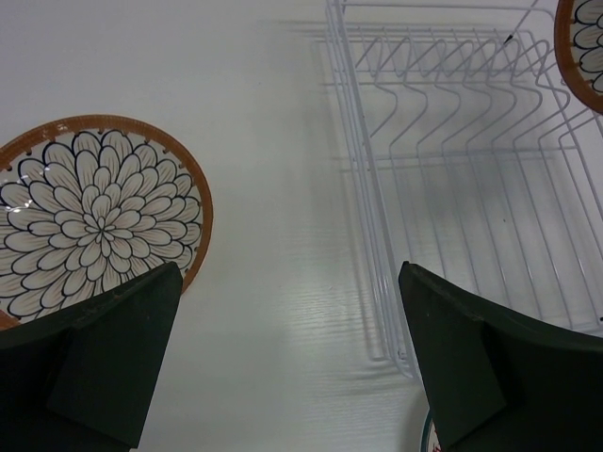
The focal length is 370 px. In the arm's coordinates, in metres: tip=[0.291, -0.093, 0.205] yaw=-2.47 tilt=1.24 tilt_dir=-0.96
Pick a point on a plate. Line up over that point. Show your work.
Plate: pixel (105, 198)
Going straight down, the gripper lands at: (262, 324)
Error right in the image ≈ -0.149 m
Error up in the image ≈ 0.112 m
Image right, in the arm's axes = (cos(yaw), sin(yaw)) = (cos(-2.47), sin(-2.47)) = (-0.783, -0.622)
Image up, in the arm's axes = (-sin(yaw), cos(yaw)) = (0.622, -0.783)
Move = error right × image right + error up × image up = -0.149 × (-0.783, -0.622) + 0.112 × (0.622, -0.783) = (0.186, 0.005) m
New position = tip + move = (0.291, -0.093) + (0.186, 0.005) = (0.477, -0.088) m
Distance to move = √(0.186² + 0.005²) = 0.186 m
Lined up before moving (within 0.02 m)? 0.186 ≥ 0.02, so no
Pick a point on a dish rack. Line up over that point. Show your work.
Dish rack: pixel (465, 127)
Going straight down, the gripper lands at: (262, 324)
Error right in the image ≈ 0.232 m
Error up in the image ≈ 0.226 m
Image right, in the arm's axes = (cos(yaw), sin(yaw)) = (cos(-2.47), sin(-2.47)) = (-0.783, -0.622)
Image up, in the arm's axes = (-sin(yaw), cos(yaw)) = (0.622, -0.783)
Move = error right × image right + error up × image up = 0.232 × (-0.783, -0.622) + 0.226 × (0.622, -0.783) = (-0.041, -0.321) m
New position = tip + move = (0.291, -0.093) + (-0.041, -0.321) = (0.250, -0.414) m
Distance to move = √((-0.041)² + (-0.321)²) = 0.324 m
Lined up before moving (within 0.02 m)? 0.324 ≥ 0.02, so no
